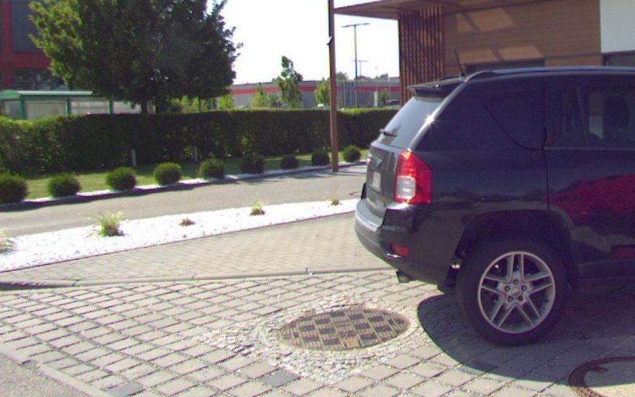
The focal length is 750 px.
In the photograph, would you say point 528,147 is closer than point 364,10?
Yes

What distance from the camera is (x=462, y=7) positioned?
60.1 ft

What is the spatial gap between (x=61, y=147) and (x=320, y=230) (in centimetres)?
1254

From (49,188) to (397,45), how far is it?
9.19 m

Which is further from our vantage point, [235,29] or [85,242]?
[235,29]

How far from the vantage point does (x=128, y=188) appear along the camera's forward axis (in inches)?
585

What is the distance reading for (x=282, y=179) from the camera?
16597 mm

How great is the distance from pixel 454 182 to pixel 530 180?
47 cm

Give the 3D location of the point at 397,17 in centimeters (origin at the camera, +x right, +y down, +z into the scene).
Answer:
(224, -489, 2049)

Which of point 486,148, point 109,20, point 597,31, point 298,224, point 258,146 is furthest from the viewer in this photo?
point 258,146

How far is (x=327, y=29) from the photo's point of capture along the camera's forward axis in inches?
667

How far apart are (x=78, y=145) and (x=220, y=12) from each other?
4.71 meters

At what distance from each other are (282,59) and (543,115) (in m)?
57.1

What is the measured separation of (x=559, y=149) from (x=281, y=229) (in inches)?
194

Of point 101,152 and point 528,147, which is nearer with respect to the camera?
point 528,147

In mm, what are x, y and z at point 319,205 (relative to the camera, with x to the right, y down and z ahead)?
(62, 88, 11049)

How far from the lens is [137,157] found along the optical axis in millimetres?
20636

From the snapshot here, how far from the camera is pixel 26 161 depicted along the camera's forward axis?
63.1 ft

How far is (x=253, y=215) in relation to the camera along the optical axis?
1031cm

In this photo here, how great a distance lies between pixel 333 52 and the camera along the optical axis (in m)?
17.1

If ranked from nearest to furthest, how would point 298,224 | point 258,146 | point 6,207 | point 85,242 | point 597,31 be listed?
point 85,242 → point 298,224 → point 6,207 → point 597,31 → point 258,146

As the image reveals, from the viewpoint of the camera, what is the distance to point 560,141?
4408mm

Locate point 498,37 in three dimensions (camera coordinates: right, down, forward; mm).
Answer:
(4408, -3811, 17609)
